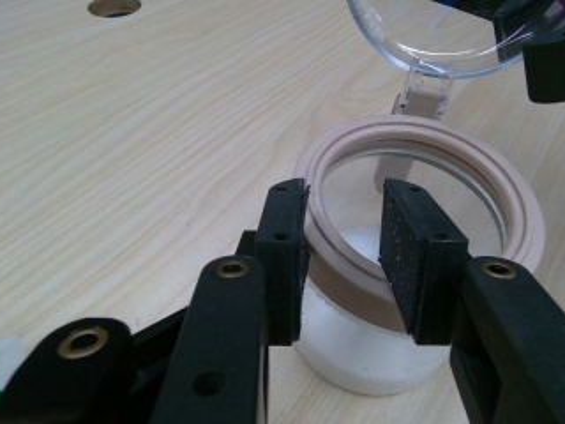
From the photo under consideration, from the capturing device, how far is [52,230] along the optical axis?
0.736ft

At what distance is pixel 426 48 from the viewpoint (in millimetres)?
147

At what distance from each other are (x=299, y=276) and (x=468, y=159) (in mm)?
81

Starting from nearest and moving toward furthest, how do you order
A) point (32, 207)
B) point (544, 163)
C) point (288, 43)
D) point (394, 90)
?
point (32, 207) → point (544, 163) → point (394, 90) → point (288, 43)

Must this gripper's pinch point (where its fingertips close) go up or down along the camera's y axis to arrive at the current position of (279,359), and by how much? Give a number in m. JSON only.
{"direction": "down", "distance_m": 0.061}

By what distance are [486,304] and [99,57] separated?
362mm

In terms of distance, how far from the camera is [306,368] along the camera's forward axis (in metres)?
0.17

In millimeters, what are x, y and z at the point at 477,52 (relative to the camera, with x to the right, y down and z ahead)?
(75, -62, 140)

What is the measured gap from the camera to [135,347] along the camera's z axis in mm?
65

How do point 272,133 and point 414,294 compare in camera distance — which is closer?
point 414,294

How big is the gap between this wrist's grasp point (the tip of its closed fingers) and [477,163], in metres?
0.05

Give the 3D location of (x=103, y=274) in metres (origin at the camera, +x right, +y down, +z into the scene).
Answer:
(-0.092, 0.032, 0.207)

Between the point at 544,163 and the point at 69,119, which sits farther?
the point at 69,119

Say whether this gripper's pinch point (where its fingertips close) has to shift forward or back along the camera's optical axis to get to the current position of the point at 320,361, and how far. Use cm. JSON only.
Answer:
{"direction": "forward", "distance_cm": 5.3}

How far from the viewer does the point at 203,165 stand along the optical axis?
0.841 ft

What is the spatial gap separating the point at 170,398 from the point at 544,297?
6.0 cm

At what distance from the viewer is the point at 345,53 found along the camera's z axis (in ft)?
1.13

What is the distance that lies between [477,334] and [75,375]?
0.211 feet

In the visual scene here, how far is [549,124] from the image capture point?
286 mm

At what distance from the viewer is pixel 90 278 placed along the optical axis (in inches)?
8.08

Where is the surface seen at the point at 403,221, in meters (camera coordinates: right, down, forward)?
(0.028, 0.002, 0.087)

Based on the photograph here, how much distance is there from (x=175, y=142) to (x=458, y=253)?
0.23m

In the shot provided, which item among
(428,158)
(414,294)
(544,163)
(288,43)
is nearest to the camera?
(414,294)

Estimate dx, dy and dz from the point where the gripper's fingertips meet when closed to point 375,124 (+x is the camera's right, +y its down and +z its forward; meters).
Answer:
(0.014, -0.040, 0.026)

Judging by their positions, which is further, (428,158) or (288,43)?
(288,43)

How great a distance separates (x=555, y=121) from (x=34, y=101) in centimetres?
40.1

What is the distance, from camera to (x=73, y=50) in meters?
0.34
